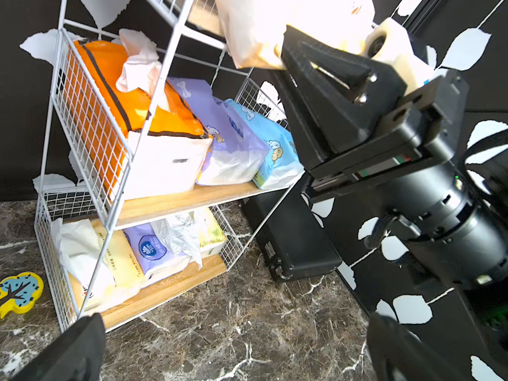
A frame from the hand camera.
Please estimate the fingertips' distance from the lilac pack at pixel <238, 151>. Say it as you would aloud.
Answer:
two hundred twenty-four millimetres
The blue pack at pixel <280, 169> is to the right of the end effector, true? (Y/N)
Answer:
Y
how far away is the blue pack at pixel <280, 169> from the camera in this shot
Say it as you would aloud.
Answer:
three hundred sixty-three millimetres
